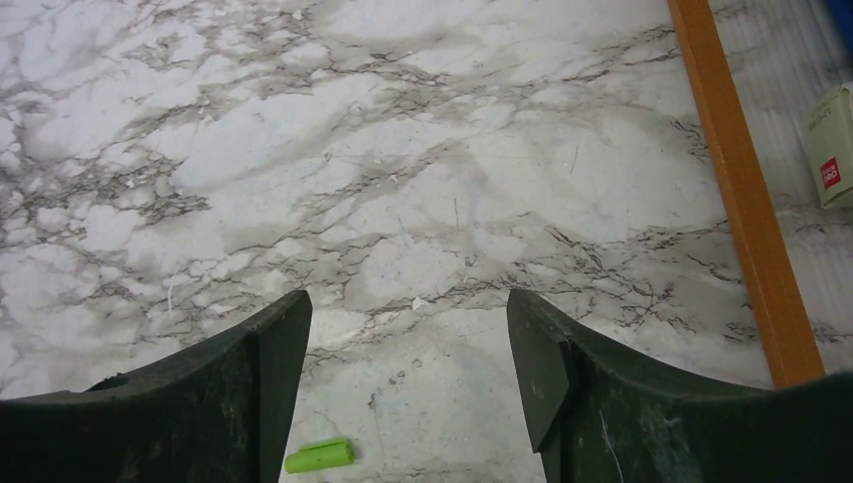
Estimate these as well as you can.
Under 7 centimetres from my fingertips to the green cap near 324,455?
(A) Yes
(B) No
(B)
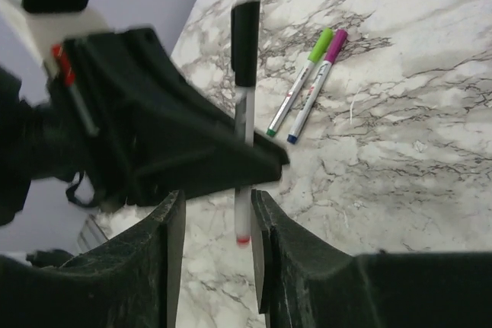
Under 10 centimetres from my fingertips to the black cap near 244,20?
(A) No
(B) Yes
(B)
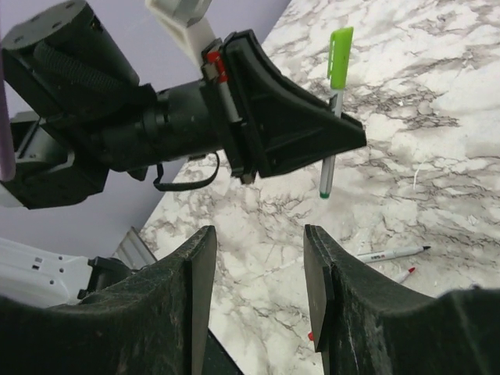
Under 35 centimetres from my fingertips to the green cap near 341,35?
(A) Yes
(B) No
(A)
